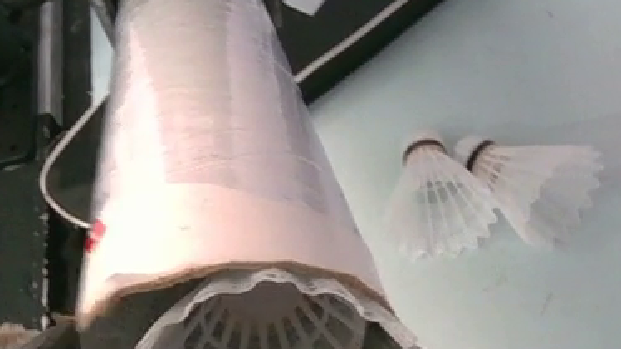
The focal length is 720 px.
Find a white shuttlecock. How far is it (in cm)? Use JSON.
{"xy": [540, 176], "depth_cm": 38.6}
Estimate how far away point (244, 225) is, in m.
0.139
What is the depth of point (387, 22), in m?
0.480
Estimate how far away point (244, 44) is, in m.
0.216
